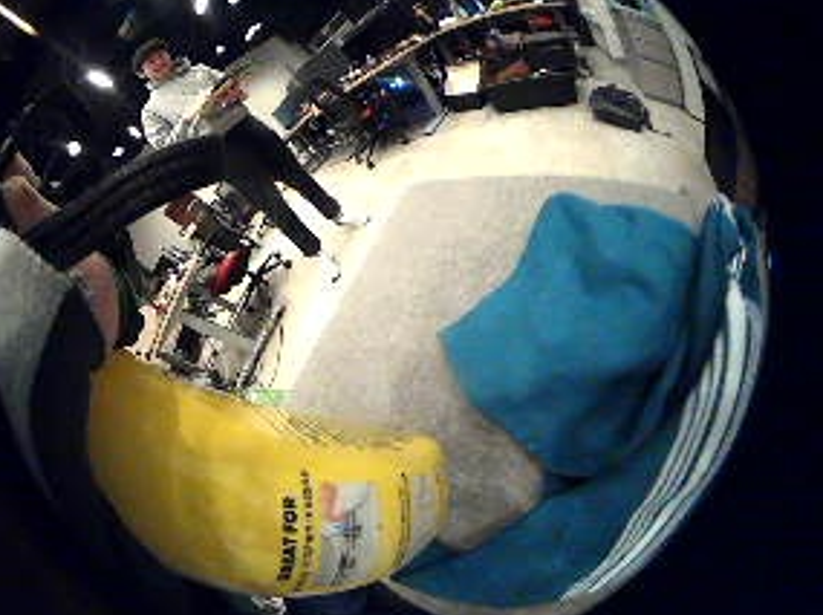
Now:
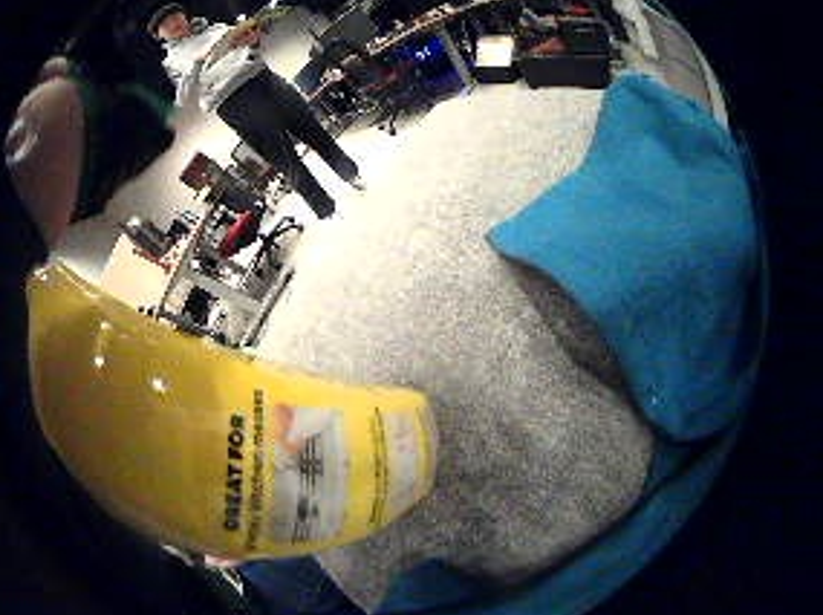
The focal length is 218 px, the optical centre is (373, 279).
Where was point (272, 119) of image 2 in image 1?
[256, 165]
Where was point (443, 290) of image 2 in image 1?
[410, 371]
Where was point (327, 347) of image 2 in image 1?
[340, 406]
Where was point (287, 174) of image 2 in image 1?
[272, 214]
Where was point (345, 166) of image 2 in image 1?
[327, 204]
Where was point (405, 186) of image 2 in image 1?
[384, 280]
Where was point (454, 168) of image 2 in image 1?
[419, 270]
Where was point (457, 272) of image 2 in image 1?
[419, 360]
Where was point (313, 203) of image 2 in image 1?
[299, 242]
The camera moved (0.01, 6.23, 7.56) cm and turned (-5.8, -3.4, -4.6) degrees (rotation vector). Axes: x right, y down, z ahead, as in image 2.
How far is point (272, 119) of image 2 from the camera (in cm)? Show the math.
Match in image 1: (256, 165)
Lens distortion: too large to triangulate
Estimated depth ≈ 91.3 cm
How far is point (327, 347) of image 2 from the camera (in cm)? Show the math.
Match in image 1: (340, 406)
Lens distortion: too large to triangulate
Estimated depth ≈ 15.0 cm
